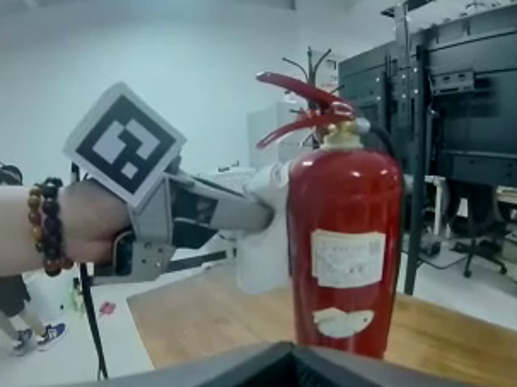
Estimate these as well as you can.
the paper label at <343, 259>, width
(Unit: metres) Around 0.071 m across.
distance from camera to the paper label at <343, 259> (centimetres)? I'd say 24.4 cm.
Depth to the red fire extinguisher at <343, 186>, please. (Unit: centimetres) The depth is 22.9 cm.
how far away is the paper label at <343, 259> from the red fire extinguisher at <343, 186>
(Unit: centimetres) ~7.1 cm
